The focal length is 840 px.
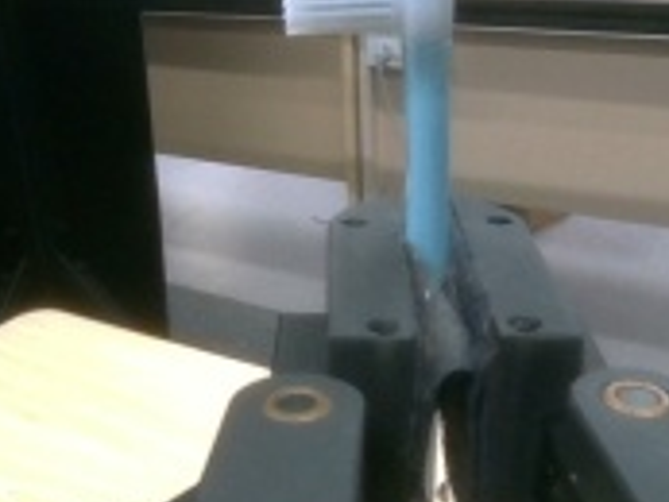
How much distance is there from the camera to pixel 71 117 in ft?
4.75

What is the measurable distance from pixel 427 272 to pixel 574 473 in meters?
0.03

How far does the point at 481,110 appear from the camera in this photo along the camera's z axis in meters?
1.60

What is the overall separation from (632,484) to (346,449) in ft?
0.07

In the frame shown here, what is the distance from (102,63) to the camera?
1.39m

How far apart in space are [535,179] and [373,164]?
33.2cm

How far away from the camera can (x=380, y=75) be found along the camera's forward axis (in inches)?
64.67

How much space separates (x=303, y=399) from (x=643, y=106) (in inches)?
59.59

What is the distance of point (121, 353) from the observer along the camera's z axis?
58.5 centimetres

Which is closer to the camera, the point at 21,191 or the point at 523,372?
the point at 523,372

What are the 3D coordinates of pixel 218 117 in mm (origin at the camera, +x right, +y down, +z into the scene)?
(-260, -301, 1885)

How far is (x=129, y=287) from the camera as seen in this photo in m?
1.57

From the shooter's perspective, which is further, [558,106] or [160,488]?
[558,106]

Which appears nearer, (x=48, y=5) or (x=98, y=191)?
(x=48, y=5)

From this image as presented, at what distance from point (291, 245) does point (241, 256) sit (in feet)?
0.49

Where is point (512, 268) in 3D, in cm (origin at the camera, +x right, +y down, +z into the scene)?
(1.9, 0.2, 9.0)

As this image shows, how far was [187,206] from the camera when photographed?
265.2 centimetres

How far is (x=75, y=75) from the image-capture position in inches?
55.51

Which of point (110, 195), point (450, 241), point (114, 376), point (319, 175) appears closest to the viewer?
point (450, 241)

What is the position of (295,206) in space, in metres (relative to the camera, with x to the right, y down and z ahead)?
(-0.119, -0.140, 2.610)

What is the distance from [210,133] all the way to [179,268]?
477 millimetres

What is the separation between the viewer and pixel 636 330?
1.85 meters

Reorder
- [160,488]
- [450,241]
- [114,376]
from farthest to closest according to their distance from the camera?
[114,376] > [160,488] > [450,241]
